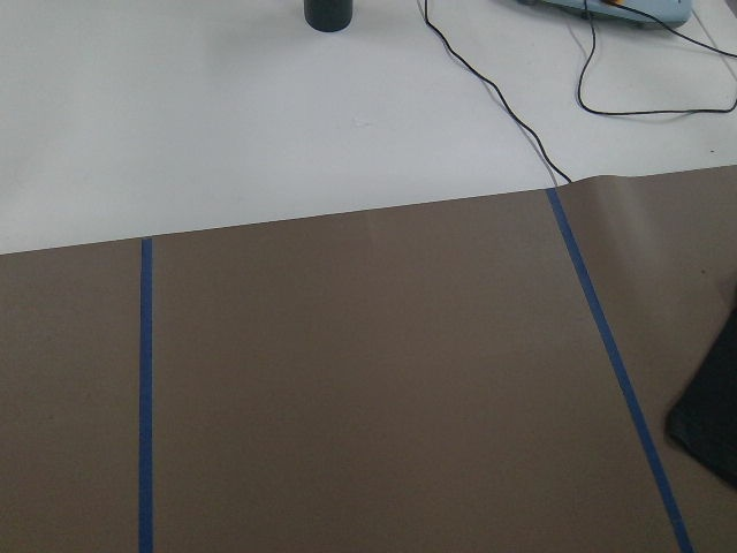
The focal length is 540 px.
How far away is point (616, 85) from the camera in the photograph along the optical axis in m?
0.764

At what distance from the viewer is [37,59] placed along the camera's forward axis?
721 millimetres

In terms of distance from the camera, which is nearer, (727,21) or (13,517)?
(13,517)

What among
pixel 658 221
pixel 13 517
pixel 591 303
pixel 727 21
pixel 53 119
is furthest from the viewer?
pixel 727 21

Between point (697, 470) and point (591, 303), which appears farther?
point (591, 303)

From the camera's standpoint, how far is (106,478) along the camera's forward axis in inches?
16.13

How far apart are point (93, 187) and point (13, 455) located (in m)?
0.339

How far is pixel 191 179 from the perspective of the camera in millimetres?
655

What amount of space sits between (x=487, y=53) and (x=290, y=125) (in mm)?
312

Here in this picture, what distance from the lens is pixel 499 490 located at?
421mm

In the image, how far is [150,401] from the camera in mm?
437

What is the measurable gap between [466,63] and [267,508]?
640 mm

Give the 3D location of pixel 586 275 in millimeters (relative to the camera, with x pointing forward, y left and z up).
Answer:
(507, -206, 4)

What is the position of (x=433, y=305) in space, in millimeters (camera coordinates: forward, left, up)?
(487, -59, -24)

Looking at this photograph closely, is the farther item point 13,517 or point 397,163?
point 397,163

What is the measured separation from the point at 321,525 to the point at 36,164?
54.9cm

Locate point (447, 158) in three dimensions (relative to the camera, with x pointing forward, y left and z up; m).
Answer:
(0.692, -0.101, 0.157)

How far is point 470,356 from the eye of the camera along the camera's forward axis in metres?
0.467

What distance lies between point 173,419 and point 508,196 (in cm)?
37.5

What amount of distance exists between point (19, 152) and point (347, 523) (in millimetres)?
590

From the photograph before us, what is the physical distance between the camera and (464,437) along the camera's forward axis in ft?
1.434

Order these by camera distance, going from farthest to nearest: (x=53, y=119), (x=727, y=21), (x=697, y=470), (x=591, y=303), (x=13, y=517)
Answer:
(x=727, y=21)
(x=53, y=119)
(x=591, y=303)
(x=697, y=470)
(x=13, y=517)

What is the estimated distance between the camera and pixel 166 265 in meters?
0.490
